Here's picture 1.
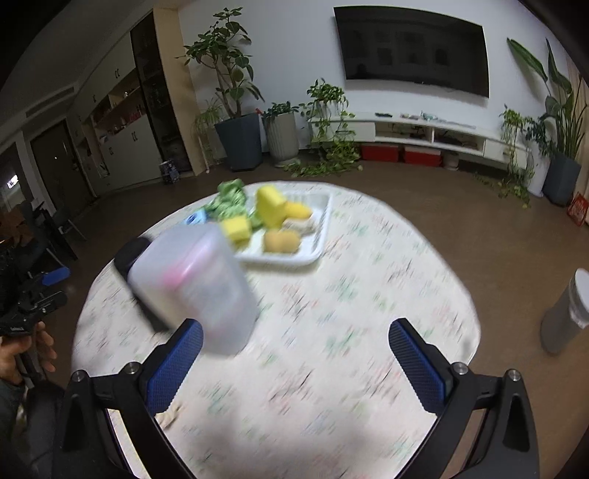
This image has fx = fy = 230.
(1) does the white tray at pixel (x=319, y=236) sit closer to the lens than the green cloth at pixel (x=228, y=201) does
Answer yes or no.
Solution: yes
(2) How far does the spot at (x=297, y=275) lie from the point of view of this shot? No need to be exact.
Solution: 0.32m
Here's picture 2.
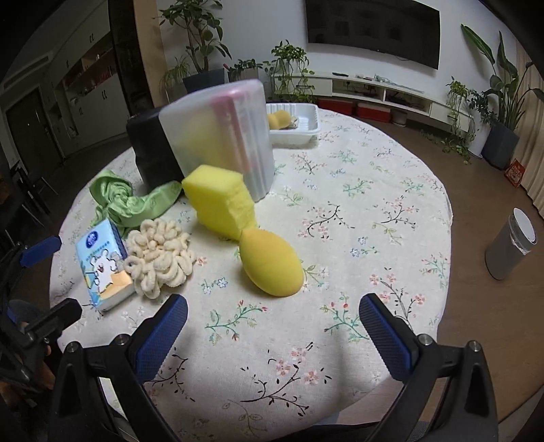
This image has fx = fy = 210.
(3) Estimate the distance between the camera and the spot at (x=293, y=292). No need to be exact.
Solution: 0.16m
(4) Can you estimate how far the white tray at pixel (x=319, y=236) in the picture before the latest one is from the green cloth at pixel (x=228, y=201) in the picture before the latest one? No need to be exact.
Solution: 0.18m
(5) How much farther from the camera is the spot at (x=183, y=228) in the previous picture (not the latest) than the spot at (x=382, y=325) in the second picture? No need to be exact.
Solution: 0.15m
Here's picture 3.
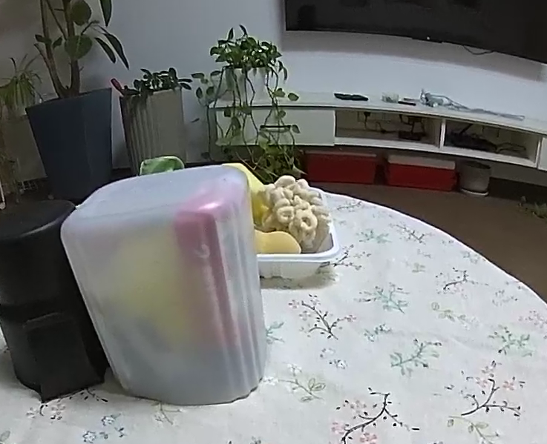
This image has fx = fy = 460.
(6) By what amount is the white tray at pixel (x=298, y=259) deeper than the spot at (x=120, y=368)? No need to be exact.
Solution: 0.12m
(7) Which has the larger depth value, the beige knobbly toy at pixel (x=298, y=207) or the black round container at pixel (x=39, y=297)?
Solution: the beige knobbly toy
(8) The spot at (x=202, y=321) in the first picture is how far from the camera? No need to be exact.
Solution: 0.19m
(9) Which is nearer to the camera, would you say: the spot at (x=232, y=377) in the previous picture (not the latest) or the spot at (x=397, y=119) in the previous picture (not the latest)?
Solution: the spot at (x=232, y=377) in the previous picture (not the latest)
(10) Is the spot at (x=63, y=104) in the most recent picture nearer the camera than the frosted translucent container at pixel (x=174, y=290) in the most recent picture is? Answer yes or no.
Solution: no
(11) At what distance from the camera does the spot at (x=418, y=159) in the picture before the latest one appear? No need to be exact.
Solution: 0.29m
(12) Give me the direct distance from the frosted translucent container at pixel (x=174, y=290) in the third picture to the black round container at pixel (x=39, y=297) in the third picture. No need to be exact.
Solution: 0.10m
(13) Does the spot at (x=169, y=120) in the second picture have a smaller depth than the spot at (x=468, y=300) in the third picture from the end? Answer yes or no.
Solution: yes
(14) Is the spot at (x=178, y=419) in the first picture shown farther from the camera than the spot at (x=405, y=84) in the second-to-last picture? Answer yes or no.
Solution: no
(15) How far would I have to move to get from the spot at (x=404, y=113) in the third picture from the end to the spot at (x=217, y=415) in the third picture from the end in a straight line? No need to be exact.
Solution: 2.22m
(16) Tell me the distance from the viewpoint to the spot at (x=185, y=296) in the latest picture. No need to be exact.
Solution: 0.24m
